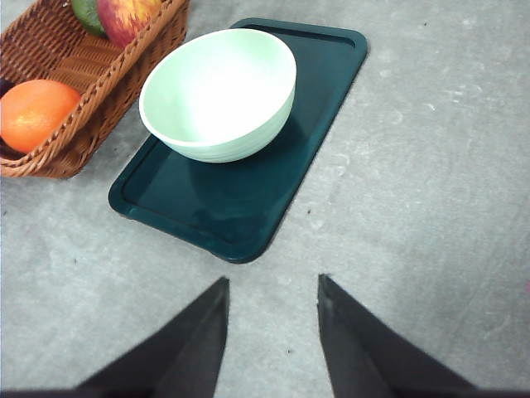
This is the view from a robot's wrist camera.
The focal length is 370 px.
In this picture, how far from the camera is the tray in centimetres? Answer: 31.8
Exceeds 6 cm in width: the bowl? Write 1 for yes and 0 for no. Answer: 1
